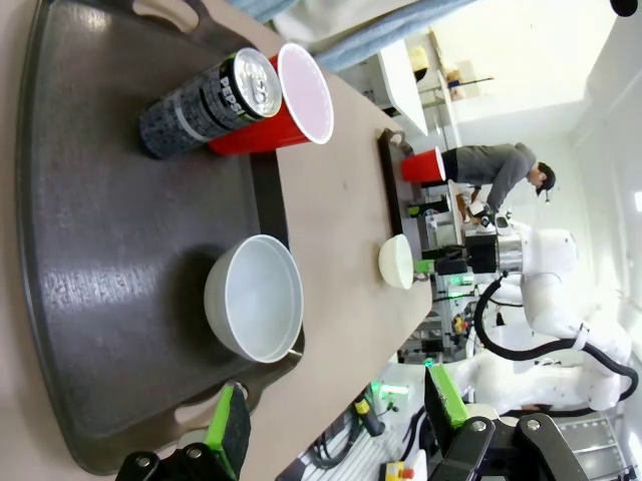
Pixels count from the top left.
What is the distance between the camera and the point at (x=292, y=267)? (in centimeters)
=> 35.5 cm.
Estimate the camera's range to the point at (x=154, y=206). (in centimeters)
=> 27.8 cm.
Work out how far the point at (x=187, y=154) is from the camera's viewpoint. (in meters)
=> 0.311 m.
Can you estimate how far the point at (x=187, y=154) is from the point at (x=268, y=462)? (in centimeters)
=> 32.5 cm.
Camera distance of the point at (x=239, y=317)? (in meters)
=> 0.327 m.
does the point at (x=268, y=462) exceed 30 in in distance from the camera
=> Nope.
